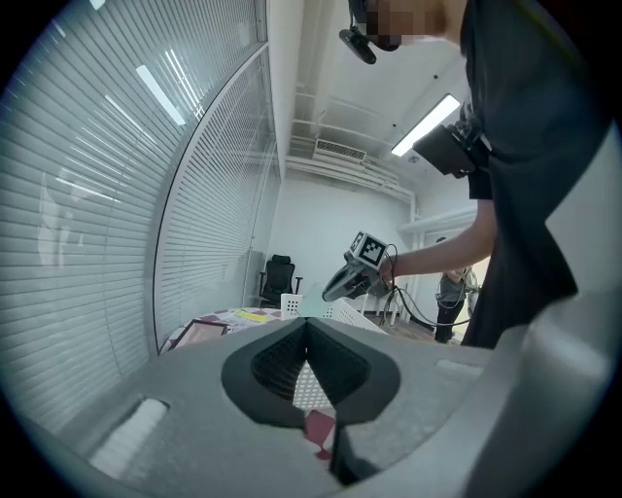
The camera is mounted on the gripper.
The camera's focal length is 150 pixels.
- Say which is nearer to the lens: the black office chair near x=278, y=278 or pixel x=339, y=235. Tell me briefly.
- Closer: the black office chair near x=278, y=278
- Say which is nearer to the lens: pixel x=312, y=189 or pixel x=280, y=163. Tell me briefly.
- Closer: pixel x=280, y=163
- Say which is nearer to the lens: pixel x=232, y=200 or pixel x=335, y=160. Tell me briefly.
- Closer: pixel x=232, y=200
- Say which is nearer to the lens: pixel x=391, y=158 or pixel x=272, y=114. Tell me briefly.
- Closer: pixel x=272, y=114
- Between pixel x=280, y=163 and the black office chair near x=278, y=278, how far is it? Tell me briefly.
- Best guess: 1.91 meters.
